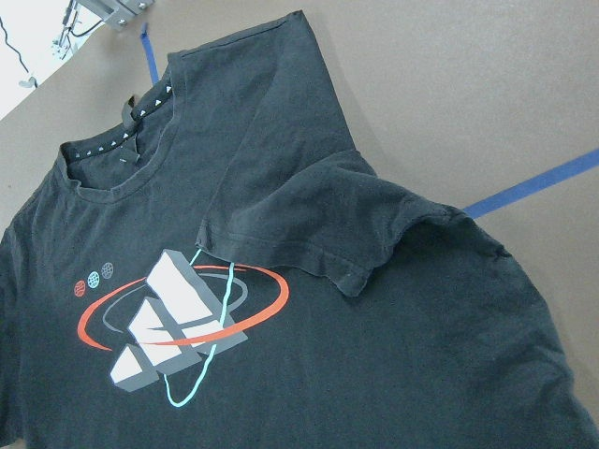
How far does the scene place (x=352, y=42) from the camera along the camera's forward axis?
37.2 centimetres

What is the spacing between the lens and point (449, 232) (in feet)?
0.95

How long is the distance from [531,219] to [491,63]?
0.390 ft

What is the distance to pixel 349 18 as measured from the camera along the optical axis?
1.240 feet

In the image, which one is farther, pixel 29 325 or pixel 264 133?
pixel 29 325

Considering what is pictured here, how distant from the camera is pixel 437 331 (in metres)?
0.29

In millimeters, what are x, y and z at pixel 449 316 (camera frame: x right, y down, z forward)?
(101, 63, 292)

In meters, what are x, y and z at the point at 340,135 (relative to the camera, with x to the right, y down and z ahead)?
(0.032, -0.071, 0.348)

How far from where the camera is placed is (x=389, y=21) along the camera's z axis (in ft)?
1.18

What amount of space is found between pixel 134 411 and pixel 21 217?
30.3 cm

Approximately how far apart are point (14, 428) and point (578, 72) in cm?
63.4

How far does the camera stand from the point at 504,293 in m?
0.28

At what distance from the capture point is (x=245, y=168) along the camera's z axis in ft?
1.29

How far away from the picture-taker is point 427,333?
0.30m

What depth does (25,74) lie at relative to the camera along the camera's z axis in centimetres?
81.5

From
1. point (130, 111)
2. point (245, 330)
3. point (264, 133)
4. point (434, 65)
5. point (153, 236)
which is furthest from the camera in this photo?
point (130, 111)

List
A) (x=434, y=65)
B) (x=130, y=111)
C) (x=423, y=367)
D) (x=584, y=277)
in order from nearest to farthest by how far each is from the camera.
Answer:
(x=584, y=277)
(x=423, y=367)
(x=434, y=65)
(x=130, y=111)

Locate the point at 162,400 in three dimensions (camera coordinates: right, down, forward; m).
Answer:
(-0.126, 0.162, 0.394)

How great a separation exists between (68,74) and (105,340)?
13.77 inches

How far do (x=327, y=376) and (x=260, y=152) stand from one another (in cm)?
19.8

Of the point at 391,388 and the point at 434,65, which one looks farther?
the point at 434,65

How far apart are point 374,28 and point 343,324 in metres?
0.24

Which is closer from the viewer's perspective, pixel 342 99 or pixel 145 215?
pixel 342 99
